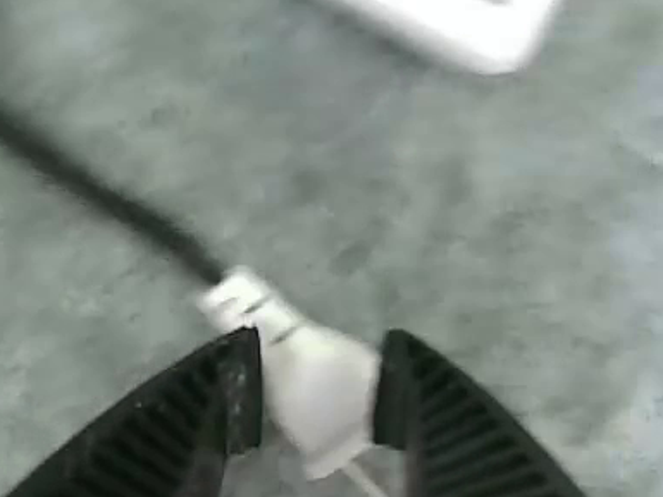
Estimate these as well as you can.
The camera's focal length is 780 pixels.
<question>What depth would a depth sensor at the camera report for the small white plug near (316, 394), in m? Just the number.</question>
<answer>0.128</answer>
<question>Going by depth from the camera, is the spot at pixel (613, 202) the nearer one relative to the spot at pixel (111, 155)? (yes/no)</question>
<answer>No</answer>
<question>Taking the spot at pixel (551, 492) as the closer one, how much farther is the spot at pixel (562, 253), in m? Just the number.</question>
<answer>0.067</answer>
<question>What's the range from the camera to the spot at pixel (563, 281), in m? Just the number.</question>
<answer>0.164</answer>
